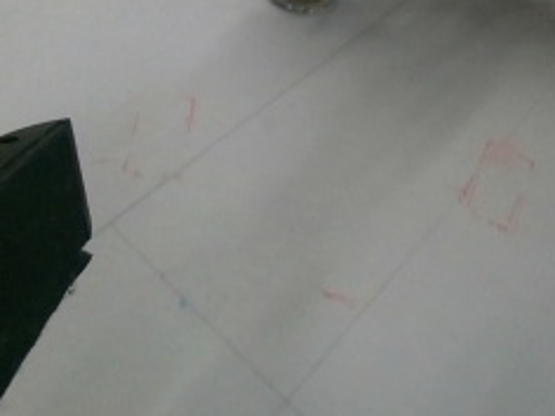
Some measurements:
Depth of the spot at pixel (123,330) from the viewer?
Approximately 0.181 m.
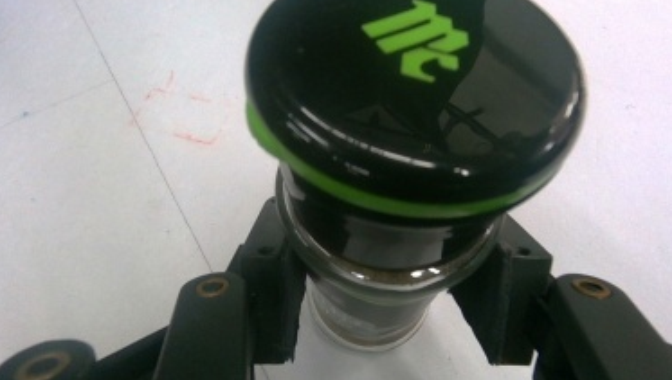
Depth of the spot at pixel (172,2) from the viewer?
Approximately 0.225 m.
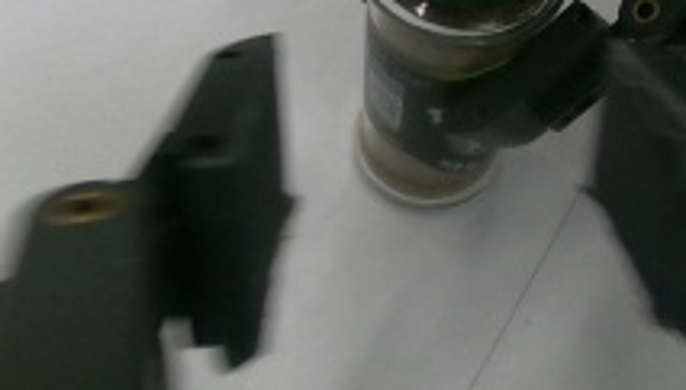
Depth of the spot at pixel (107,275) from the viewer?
Approximately 0.069 m.
